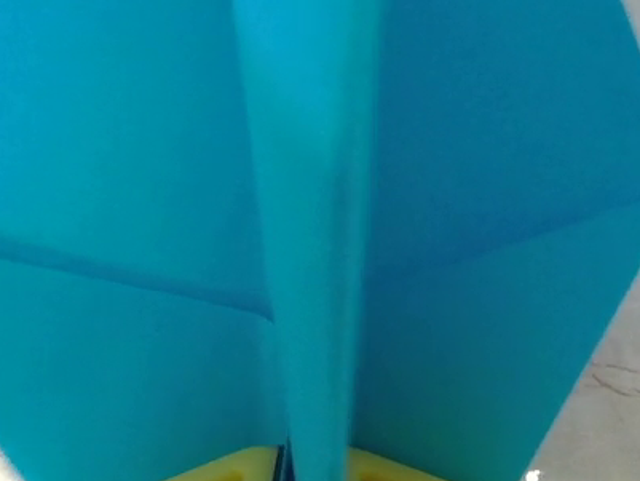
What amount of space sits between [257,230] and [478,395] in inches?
1.52

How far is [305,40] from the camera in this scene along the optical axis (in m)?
0.083

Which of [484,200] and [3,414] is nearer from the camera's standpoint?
[484,200]

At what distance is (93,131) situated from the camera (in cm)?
9.2

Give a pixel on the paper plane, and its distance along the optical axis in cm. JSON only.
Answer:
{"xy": [284, 176], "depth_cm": 8.7}

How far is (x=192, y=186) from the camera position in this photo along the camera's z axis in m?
0.091

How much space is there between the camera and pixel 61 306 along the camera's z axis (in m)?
0.098

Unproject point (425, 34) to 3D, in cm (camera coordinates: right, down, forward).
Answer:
(1.3, -2.6, 8.0)

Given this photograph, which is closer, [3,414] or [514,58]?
[514,58]

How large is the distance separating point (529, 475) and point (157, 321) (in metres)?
0.060

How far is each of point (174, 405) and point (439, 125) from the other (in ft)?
0.193

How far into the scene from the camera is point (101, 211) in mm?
94

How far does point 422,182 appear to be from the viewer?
8.4 centimetres

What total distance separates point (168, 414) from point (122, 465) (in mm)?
13

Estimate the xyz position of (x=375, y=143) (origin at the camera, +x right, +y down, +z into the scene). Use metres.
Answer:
(0.007, -0.013, 0.084)

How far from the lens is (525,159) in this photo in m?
0.081

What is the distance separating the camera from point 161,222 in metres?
0.093
